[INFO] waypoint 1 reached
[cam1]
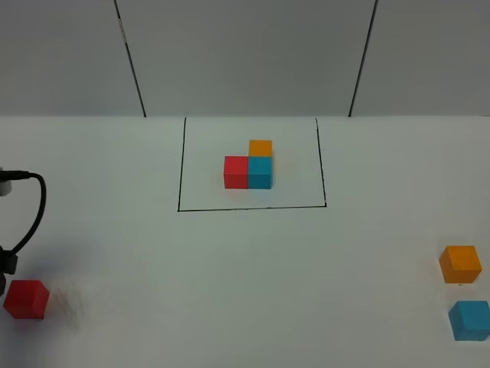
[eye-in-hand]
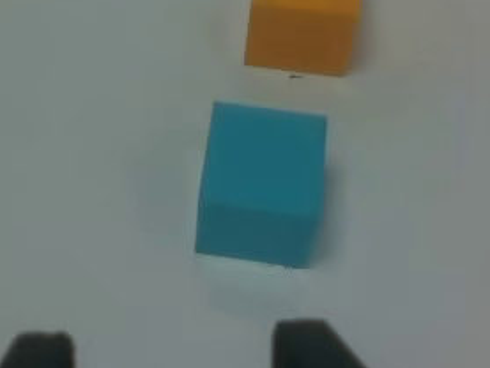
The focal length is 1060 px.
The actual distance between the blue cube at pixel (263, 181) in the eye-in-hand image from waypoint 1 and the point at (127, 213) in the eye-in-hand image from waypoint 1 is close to 5.9 cm.
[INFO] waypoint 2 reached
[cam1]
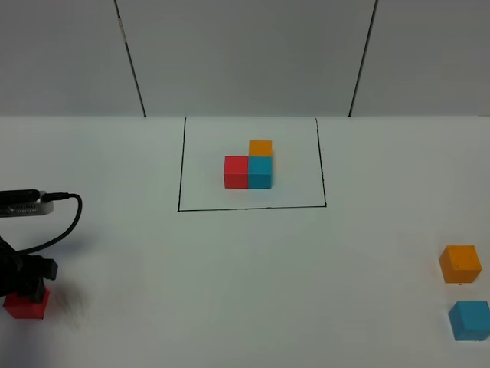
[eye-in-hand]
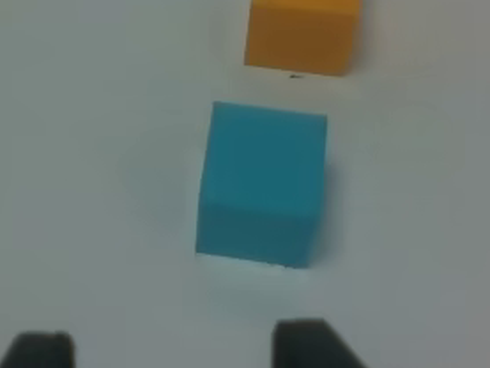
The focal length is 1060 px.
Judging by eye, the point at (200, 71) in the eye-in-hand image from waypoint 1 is 43.3 cm from the camera.
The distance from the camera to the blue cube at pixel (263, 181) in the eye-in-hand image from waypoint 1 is 36.1 cm.
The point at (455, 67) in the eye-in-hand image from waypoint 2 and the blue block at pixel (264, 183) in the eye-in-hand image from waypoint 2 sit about 12.1 cm from each other.
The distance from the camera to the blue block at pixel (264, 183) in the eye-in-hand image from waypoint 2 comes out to 36.1 cm.
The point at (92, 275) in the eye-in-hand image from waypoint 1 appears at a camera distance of 37.7 cm.
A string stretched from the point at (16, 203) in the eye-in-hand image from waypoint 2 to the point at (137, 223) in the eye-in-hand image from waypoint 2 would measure 4.6 cm.
